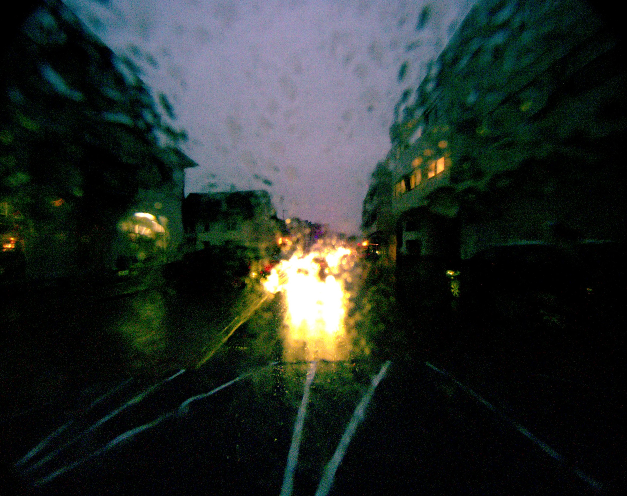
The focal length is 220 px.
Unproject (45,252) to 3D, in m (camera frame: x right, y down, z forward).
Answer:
(-8.49, 0.07, 6.94)

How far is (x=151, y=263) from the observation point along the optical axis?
12517mm

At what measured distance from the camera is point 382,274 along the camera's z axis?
14474mm

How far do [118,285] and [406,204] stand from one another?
16547 mm

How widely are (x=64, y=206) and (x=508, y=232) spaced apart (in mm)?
15916

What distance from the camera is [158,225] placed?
12.5 m

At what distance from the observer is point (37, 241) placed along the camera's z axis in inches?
264

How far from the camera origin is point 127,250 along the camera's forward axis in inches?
398

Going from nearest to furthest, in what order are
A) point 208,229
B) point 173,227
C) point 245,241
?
point 173,227, point 245,241, point 208,229

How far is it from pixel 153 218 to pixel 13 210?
549 centimetres

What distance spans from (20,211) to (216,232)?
2337cm

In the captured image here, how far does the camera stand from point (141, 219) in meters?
10.9

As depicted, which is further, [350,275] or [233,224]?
[233,224]

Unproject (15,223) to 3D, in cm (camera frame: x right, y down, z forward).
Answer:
(-888, -81, 654)

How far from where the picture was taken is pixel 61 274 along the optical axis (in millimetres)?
7367

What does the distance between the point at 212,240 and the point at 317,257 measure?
774 inches

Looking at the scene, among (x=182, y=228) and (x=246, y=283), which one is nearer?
(x=246, y=283)

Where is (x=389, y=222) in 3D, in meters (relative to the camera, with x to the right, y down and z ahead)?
(8.10, -3.05, 23.82)

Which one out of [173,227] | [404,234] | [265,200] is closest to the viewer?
[173,227]

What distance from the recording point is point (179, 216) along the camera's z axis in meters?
14.2

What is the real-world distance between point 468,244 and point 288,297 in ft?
29.7

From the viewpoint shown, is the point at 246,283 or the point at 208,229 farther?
the point at 208,229

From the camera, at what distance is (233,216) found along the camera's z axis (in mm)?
28424
